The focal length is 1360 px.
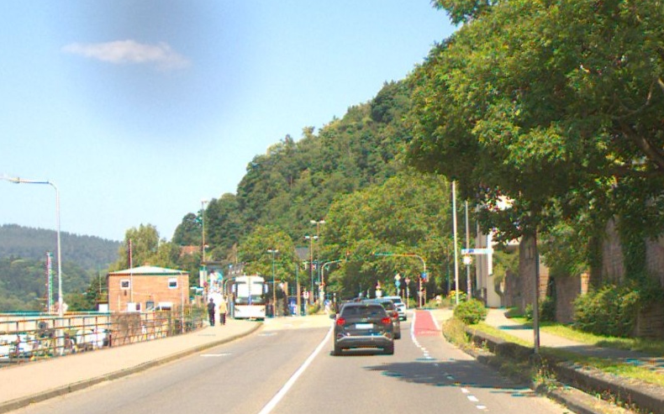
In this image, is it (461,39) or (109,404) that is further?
(461,39)

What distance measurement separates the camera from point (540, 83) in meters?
22.5

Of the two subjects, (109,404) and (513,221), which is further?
(513,221)

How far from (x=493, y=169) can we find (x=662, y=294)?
1495cm

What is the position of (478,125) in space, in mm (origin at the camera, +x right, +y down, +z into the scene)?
(2427, -1288, 22470)

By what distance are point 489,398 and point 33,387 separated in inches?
381

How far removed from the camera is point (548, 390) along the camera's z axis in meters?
22.7

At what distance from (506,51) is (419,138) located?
17.4 ft

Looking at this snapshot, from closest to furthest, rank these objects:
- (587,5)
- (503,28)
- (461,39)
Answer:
(587,5) < (503,28) < (461,39)

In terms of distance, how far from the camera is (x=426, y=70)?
28.2 meters

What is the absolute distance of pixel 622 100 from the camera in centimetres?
2516

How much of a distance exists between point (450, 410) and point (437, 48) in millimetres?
10085

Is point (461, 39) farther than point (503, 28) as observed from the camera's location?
Yes

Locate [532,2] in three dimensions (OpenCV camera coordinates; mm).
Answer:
(3436, -3326, 23323)

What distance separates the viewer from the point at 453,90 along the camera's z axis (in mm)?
23460

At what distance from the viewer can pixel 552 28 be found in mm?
22151

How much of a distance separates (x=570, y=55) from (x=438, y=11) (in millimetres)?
6196

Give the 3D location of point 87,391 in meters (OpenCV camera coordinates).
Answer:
(-4.91, 3.56, 27.44)

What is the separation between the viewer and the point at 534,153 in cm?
2201

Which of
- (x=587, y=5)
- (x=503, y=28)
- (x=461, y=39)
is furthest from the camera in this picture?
(x=461, y=39)

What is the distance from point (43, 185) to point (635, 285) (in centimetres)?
1859

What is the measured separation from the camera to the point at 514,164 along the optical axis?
23211mm

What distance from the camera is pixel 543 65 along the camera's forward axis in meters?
22.2
